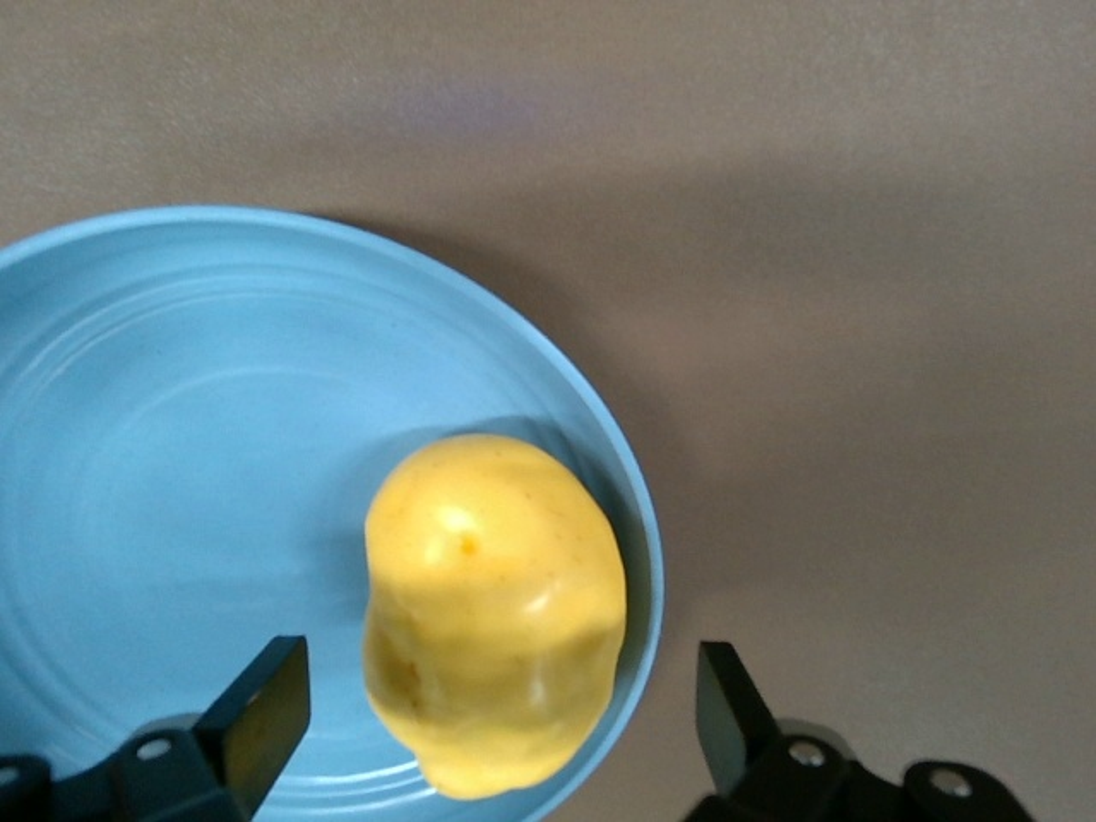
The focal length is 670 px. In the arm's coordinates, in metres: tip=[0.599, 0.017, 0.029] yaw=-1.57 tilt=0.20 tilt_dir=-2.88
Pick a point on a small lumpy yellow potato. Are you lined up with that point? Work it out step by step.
Small lumpy yellow potato: pixel (497, 569)
Going straight down, the gripper lands at: (508, 654)
Error right in the image ~ -0.002 m
Error up in the image ~ 0.031 m
Image right, in the arm's axes = (cos(yaw), sin(yaw)) = (cos(-1.57), sin(-1.57)) = (0.001, -1.000)
Image up, in the arm's axes = (-sin(yaw), cos(yaw)) = (1.000, 0.001)
Move = error right * image right + error up * image up = -0.002 * (0.001, -1.000) + 0.031 * (1.000, 0.001) = (0.031, 0.002) m
New position = tip + move = (0.599, 0.017) + (0.031, 0.002) = (0.630, 0.019) m
Length of the move = sqrt(0.031**2 + 0.002**2) = 0.031 m
Lined up (within 0.02 m)? 0.031 >= 0.02, so no
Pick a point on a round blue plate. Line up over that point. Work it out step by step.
Round blue plate: pixel (223, 372)
Going straight down, the gripper lands at: (508, 654)
Error right in the image ~ -0.071 m
Error up in the image ~ 0.066 m
Image right, in the arm's axes = (cos(yaw), sin(yaw)) = (cos(-1.57), sin(-1.57)) = (0.001, -1.000)
Image up, in the arm's axes = (-sin(yaw), cos(yaw)) = (1.000, 0.001)
Move = error right * image right + error up * image up = -0.071 * (0.001, -1.000) + 0.066 * (1.000, 0.001) = (0.066, 0.071) m
New position = tip + move = (0.599, 0.017) + (0.066, 0.071) = (0.665, 0.088) m
Length of the move = sqrt(0.066**2 + 0.071**2) = 0.097 m
Lined up before the move (within 0.02 m)? 0.097 >= 0.02, so no
